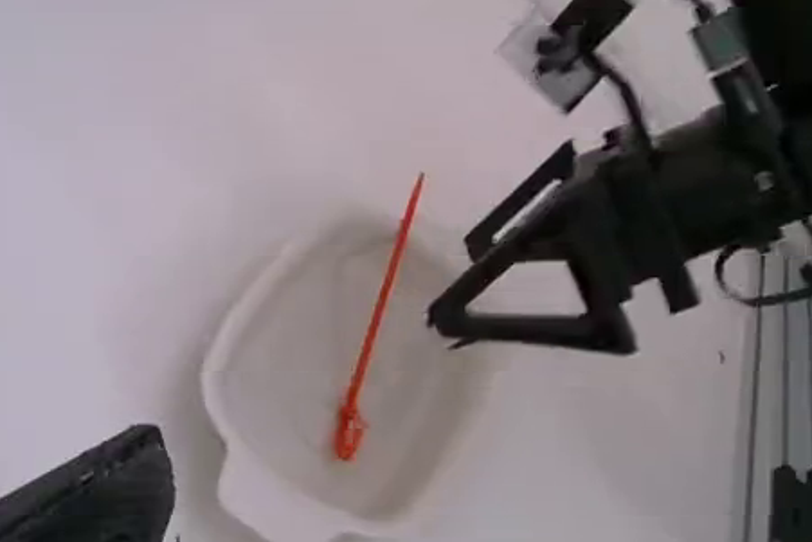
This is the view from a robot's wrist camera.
Question: In which direction and by how much should the end effector translate sideways to align with the white container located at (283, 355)?
[A] left: 13.2 cm
[B] right: 13.2 cm
Answer: A

Question: What is the depth value of the white container?
[A] 40.3 cm
[B] 23.5 cm
[C] 118.8 cm
[D] 69.2 cm
Answer: A

